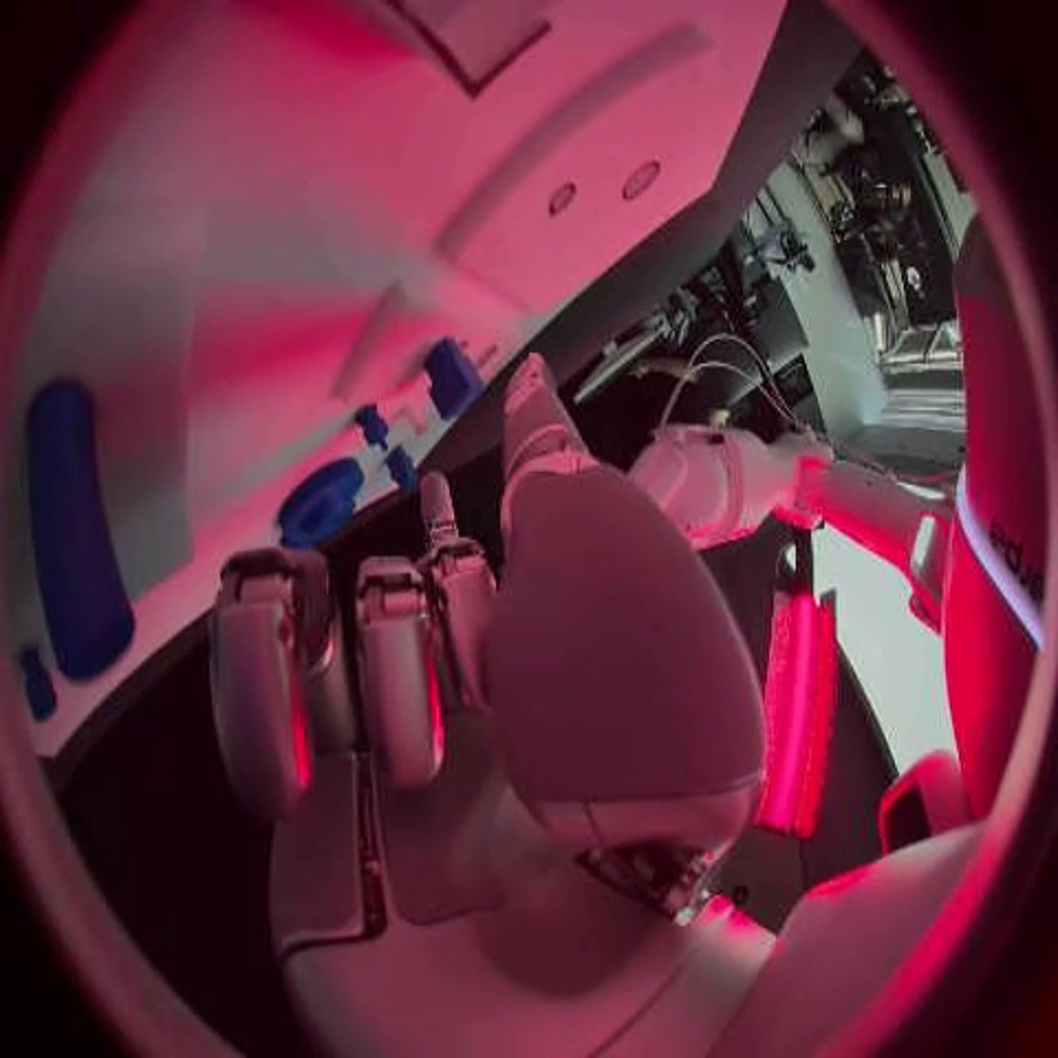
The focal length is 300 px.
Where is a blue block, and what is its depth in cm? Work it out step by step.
Location: (457, 384)
Opposite edges: (431, 391), (470, 362)
Span in pixels = √((470 − 431)² + (391 − 362)²) = 49 px
True span ≈ 2.1 cm
Distance = focal length × true span ÷ span in pixels = 300 × 2.1 ÷ 49 = 12.9 cm
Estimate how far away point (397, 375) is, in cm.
12.4
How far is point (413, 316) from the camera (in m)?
0.10
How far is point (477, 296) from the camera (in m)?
0.12
